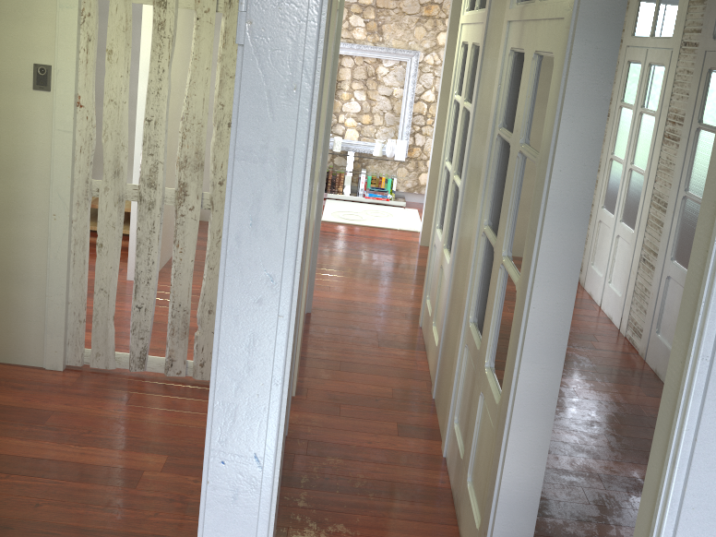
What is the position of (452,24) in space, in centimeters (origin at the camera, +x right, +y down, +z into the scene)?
(87, -223, 734)

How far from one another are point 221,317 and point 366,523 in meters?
2.34

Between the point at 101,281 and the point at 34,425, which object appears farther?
the point at 101,281

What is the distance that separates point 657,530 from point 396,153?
316 inches

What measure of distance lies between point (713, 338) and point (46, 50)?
359 cm

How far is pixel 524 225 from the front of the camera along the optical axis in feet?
25.8

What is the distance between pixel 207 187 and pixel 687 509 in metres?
6.76

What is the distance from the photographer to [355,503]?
3604 millimetres

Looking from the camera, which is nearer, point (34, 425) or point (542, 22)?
point (542, 22)

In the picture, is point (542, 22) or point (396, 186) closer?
point (542, 22)

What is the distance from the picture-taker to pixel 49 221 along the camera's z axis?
424 centimetres

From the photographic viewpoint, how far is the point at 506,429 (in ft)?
9.11

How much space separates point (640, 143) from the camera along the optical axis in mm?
6106

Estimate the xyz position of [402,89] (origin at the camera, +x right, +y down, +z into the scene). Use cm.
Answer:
(53, -211, 950)

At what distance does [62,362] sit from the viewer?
445 cm

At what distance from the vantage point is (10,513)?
3.25 m

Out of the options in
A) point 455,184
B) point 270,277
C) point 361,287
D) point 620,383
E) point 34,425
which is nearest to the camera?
point 270,277

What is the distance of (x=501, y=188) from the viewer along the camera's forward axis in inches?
147

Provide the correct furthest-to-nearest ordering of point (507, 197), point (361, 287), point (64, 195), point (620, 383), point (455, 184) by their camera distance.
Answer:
point (361, 287) → point (620, 383) → point (455, 184) → point (64, 195) → point (507, 197)

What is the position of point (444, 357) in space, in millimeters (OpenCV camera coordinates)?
(462, 474, 4455)

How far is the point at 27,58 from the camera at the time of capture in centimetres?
400

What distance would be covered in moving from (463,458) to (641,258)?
293 cm

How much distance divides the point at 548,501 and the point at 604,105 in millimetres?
2060
